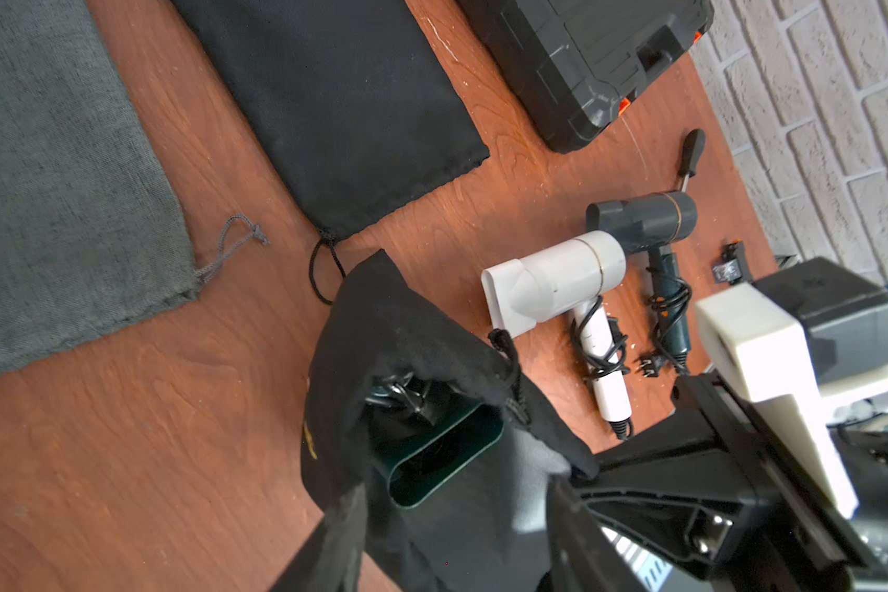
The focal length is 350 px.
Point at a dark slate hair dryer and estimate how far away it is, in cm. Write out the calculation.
Pixel: (643, 217)
Edge pixels: (637, 197), (646, 249)
Size in the image = √((646 - 637)² + (249 - 197)²) = 53 px
Physical size ≈ 6.0 cm
Depth = focal length · physical size / size in the image = 350 · 6.0 / 53 = 39.6 cm
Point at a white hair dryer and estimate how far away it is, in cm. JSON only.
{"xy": [557, 285], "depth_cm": 33.4}
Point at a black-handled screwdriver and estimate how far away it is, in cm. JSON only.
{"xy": [692, 149], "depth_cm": 54.6}
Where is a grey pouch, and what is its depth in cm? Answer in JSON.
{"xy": [46, 154], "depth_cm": 23.4}
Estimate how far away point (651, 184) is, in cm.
51.8
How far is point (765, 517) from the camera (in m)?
0.143
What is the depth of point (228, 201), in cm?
28.1
